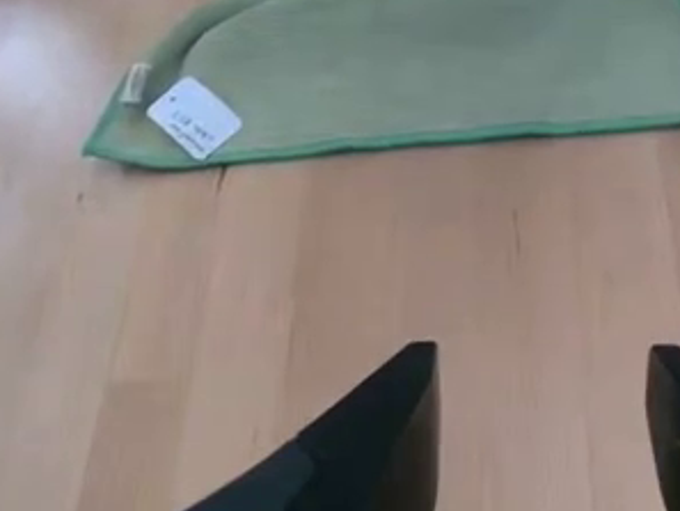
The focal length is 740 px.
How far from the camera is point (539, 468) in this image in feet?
1.001

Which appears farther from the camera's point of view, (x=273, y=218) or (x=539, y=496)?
(x=273, y=218)

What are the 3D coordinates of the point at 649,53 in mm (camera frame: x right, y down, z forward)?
(172, -113, 394)

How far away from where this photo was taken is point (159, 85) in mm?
473

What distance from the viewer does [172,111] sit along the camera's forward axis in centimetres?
45.9

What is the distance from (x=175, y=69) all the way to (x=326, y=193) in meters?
0.137

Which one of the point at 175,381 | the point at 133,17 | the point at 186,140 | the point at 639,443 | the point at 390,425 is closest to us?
the point at 390,425

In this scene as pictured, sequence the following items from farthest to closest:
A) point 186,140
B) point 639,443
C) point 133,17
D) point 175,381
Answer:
point 133,17, point 186,140, point 175,381, point 639,443

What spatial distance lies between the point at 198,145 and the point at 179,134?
13 mm

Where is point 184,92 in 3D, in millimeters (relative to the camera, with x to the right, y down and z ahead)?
(-89, -96, 463)

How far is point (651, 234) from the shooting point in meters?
0.342

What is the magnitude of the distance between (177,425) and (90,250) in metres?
0.126

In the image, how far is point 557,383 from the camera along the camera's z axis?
1.052ft

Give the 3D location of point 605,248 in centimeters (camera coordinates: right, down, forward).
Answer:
(12.9, -0.3, 34.6)

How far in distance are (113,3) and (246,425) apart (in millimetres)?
339

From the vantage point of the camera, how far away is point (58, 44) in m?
0.546

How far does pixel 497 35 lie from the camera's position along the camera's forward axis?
1.417ft

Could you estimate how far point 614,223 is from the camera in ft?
1.152

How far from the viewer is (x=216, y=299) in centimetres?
40.0

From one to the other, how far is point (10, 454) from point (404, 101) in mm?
273

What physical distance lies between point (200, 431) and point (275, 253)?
3.87 inches

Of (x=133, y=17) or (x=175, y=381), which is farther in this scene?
(x=133, y=17)

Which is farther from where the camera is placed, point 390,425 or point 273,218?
point 273,218
